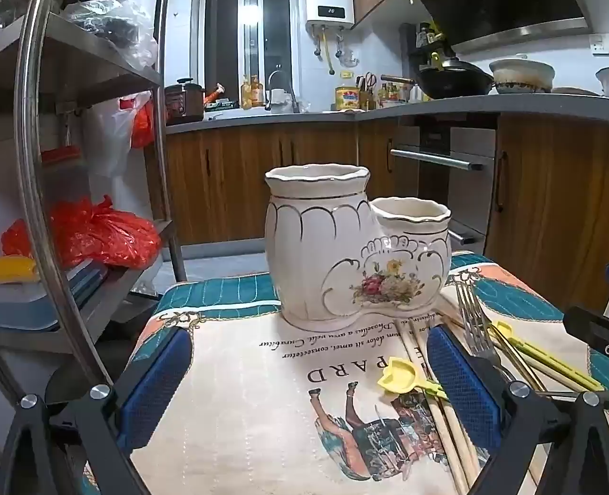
Estimate depth: point (500, 43). Round it. Tell me briefly.
Answer: Point (500, 43) lies at roughly 88 cm from the camera.
Is point (261, 276) more in the foreground than point (183, 484)?
Answer: No.
is point (385, 144) nearer to camera compared to point (406, 475)
Answer: No.
From where this photo was taken, how far away is point (92, 135)? Round it. Tell me briefly.
Answer: The z-distance from the camera to point (92, 135) is 71 cm.
How far is point (183, 484) from point (232, 167)? Round it. Answer in a sentence.
Answer: A straight line from point (183, 484) to point (232, 167) would be 155 cm long.
Compute the depth of point (232, 167) in camera coordinates. Round it. Tell me briefly.
Answer: By my estimate, point (232, 167) is 152 cm from the camera.
